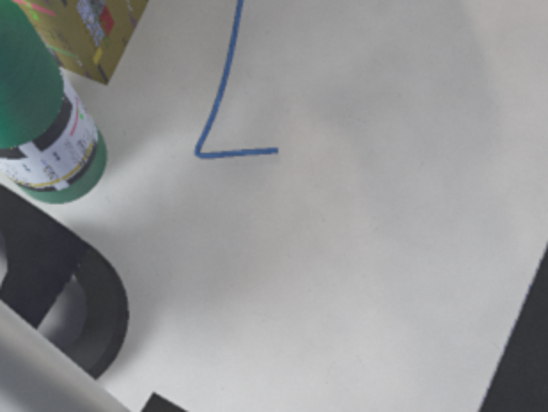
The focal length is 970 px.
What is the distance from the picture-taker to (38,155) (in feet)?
2.471

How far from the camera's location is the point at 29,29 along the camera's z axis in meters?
0.660

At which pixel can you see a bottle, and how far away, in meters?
(0, 87), 0.646 meters

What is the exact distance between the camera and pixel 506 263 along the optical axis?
33.22 inches

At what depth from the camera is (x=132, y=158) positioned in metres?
0.883

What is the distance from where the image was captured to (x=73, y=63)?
2.881ft

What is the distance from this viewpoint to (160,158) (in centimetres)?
88.2
